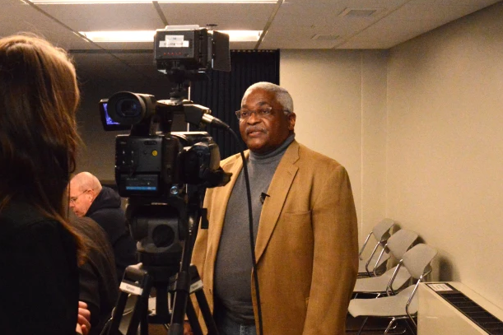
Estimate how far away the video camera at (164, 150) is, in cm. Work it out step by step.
Endpoints: (164, 28), (164, 202)
Physical span ≈ 39.6 cm
Span in pixels = 202 - 28 = 174 px
Focal length ≈ 550 px
Distance = focal length × physical span / span in pixels = 550 × 39.6 / 174 = 125.2 cm
